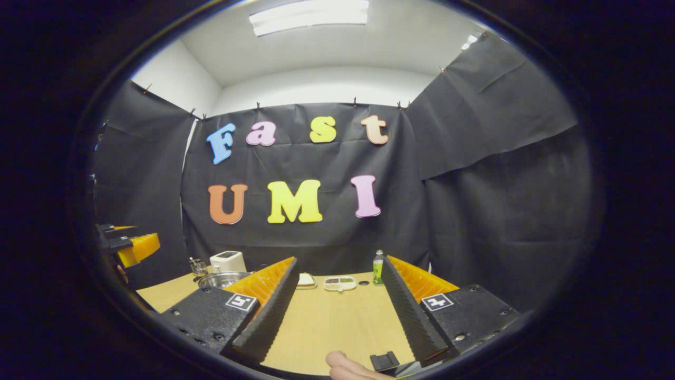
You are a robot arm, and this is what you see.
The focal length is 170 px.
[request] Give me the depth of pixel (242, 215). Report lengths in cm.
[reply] Roughly 98.0 cm from the viewpoint.
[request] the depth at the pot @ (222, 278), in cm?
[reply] Depth: 48.2 cm.
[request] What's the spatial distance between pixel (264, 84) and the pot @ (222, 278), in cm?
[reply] 224.5 cm
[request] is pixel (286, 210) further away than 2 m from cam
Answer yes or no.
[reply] no
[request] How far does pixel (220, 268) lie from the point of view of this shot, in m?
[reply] Somewhere near 0.605 m.
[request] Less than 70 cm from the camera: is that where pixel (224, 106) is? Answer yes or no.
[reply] no
